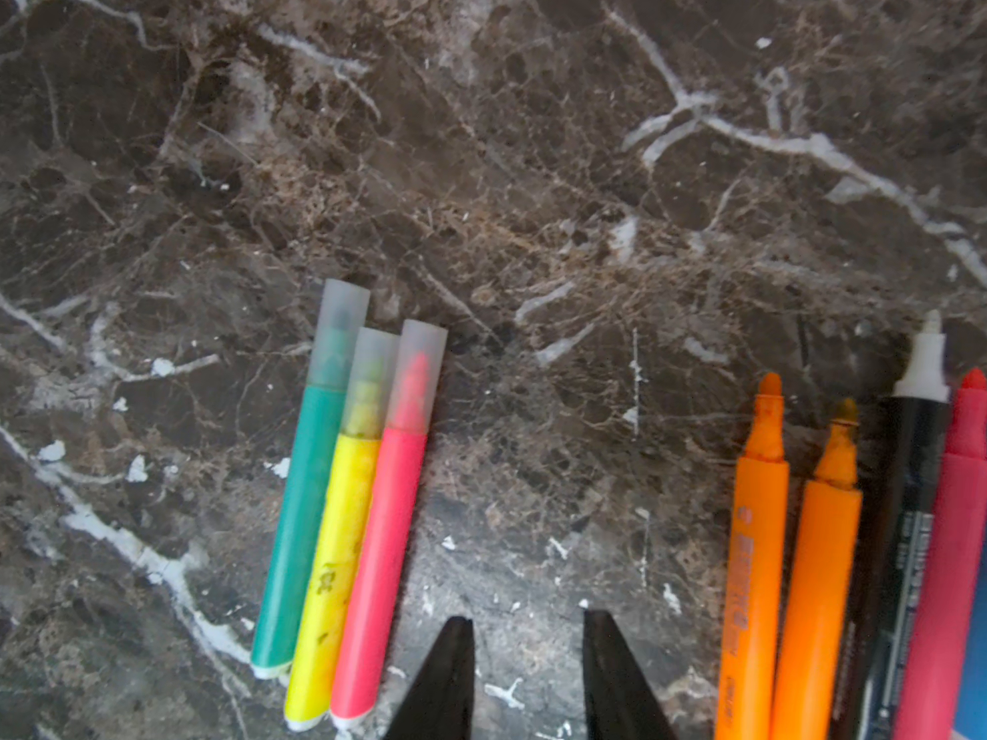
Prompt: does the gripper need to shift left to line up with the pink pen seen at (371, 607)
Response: yes

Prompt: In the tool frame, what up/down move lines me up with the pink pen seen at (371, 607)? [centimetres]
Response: 4.4 cm down

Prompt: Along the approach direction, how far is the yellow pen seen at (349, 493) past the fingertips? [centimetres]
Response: around 5.9 cm

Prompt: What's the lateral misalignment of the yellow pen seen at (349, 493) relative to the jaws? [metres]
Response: 0.062 m left

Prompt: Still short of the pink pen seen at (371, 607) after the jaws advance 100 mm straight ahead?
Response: no

